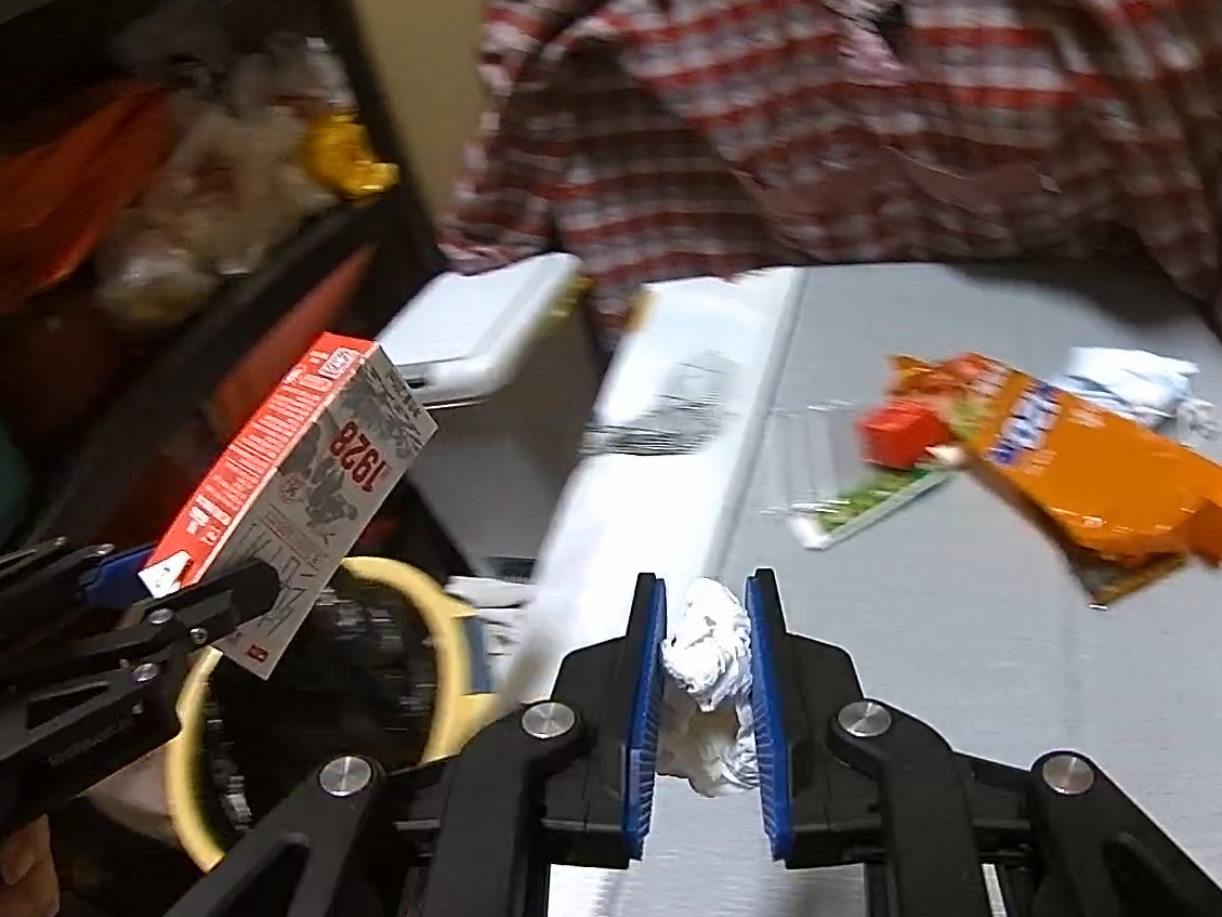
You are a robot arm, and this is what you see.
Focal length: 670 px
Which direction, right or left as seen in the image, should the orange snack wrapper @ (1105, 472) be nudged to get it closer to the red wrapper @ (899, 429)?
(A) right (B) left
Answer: B
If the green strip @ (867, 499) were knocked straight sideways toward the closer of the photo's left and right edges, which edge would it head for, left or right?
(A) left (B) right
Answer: B
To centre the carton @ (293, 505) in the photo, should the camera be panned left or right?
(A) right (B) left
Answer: B
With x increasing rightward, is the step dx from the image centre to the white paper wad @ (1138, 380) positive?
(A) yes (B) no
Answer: A
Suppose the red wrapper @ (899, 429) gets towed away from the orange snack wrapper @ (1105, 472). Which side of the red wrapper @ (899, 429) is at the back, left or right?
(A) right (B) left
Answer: A
